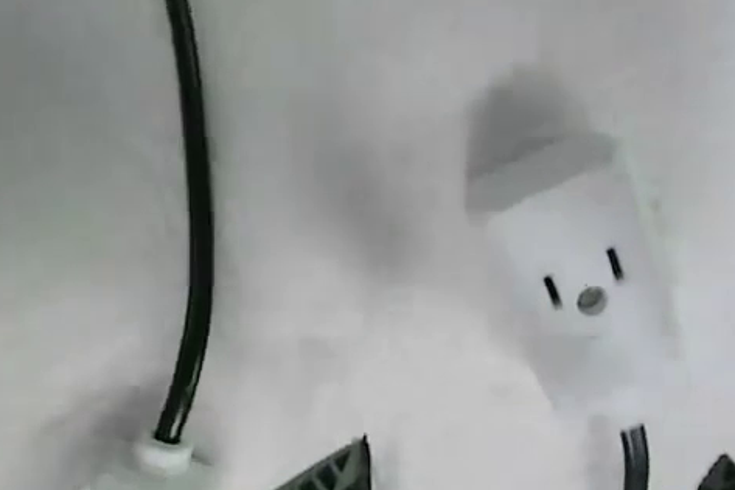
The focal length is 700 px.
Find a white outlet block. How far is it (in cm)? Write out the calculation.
Location: (580, 343)
Endpoints: (533, 151), (631, 387)
Apparent size = sqrt((631 - 533)^2 + (387 - 151)^2) = 256 px
Physical size: about 5.7 cm
Depth = focal length * physical size / apparent size = 700 * 5.7 / 256 = 15.6 cm
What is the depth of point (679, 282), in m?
0.155
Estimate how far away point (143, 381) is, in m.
0.162
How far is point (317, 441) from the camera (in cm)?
16.8
